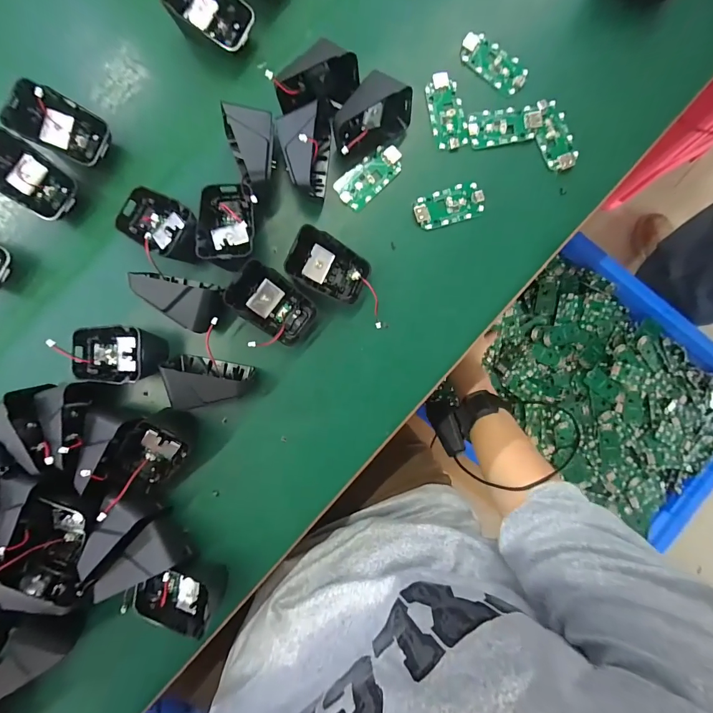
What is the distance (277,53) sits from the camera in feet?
1.090

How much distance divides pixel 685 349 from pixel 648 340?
0.070 metres

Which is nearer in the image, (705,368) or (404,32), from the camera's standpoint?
(404,32)

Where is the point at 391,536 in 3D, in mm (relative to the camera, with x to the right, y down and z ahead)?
(37, 191, 381)

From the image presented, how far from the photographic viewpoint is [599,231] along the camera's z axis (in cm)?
113.4

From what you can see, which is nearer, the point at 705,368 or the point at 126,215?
the point at 126,215

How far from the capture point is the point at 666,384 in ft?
1.935

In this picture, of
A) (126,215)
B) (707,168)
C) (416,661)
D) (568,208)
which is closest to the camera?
(416,661)

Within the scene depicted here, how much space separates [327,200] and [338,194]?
0.036 ft

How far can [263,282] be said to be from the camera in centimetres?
29.7

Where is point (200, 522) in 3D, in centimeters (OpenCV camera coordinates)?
(-13.6, 14.4, 31.3)

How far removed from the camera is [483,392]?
462 mm

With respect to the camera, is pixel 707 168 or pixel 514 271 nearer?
pixel 514 271

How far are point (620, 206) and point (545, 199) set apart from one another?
40.09 inches

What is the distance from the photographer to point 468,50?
0.326 m

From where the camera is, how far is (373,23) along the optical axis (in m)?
0.326

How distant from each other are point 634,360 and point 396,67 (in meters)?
0.556

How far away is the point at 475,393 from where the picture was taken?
0.458 meters

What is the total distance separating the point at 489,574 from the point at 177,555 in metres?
0.309

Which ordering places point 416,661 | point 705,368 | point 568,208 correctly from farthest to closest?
point 705,368 → point 568,208 → point 416,661

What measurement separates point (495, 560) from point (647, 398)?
1.350 ft

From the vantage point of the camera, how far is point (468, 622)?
22.4cm

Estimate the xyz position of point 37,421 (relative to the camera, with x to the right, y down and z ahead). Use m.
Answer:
(-0.248, 0.050, 0.280)
